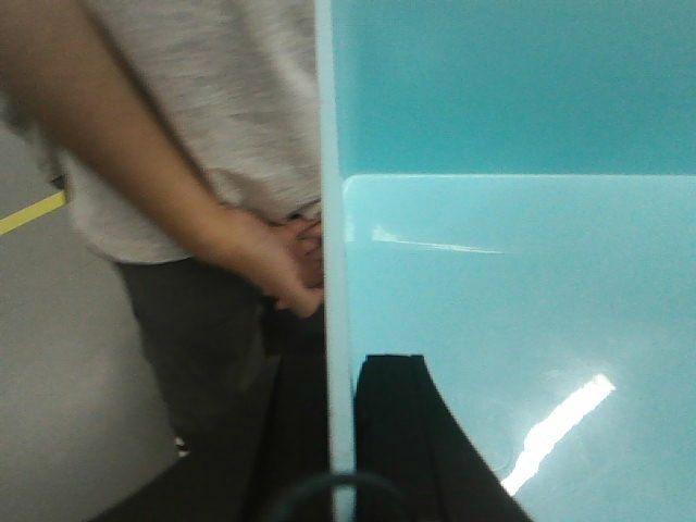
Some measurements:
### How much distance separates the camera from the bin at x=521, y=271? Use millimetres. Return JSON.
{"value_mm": 215}

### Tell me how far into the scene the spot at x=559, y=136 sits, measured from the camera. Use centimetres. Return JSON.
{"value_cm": 22.7}

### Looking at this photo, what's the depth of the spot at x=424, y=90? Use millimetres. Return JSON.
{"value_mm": 208}

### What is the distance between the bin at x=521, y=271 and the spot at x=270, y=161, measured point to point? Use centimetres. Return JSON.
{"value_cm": 26.2}

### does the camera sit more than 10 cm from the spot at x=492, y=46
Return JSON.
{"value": true}

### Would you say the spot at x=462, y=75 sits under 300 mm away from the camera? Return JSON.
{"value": true}

